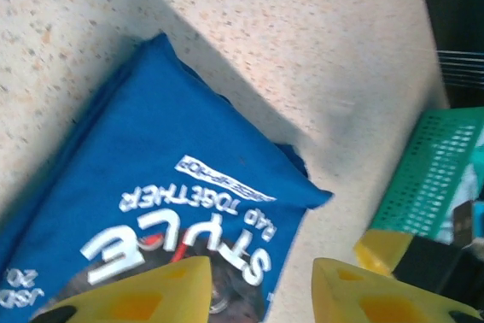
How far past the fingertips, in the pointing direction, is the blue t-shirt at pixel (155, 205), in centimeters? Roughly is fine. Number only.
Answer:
10
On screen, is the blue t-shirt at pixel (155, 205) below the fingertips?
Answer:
no
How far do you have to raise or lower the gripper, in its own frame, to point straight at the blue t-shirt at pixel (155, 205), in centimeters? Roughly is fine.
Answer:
5 down
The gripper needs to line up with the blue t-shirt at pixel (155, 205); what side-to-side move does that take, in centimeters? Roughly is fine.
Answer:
6 left
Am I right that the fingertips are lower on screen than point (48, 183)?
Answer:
yes
